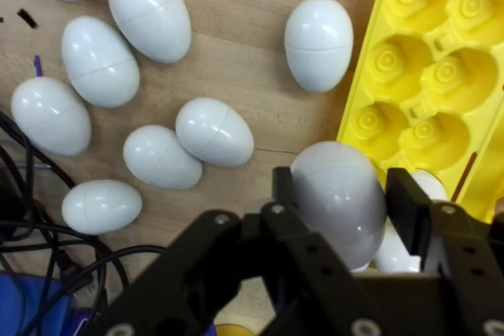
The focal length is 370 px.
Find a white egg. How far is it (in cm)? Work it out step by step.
Position in the image: (100, 62)
Endpoints: (68, 77), (128, 47)
Span in pixels = √((128 - 68)² + (77 - 47)²) = 67 px
Physical span ≈ 4.3 cm
Distance = focal length · physical span / span in pixels = 370 · 4.3 / 67 = 23.7 cm
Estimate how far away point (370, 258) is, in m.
0.161
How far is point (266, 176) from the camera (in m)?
0.322
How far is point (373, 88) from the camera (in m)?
0.268
